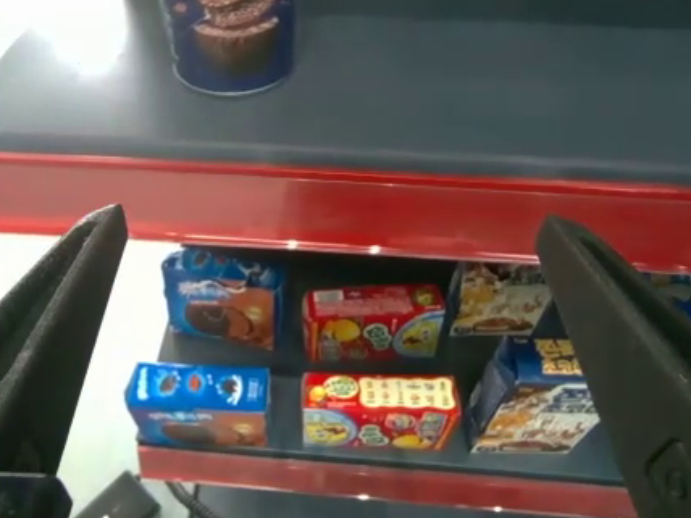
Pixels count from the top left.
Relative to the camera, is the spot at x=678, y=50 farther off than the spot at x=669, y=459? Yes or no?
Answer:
Yes
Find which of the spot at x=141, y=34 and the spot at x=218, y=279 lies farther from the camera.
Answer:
The spot at x=218, y=279
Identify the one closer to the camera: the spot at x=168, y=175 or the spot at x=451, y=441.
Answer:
The spot at x=168, y=175
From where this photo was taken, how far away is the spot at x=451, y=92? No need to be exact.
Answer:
25cm
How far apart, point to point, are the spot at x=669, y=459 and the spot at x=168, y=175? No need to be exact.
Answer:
19cm
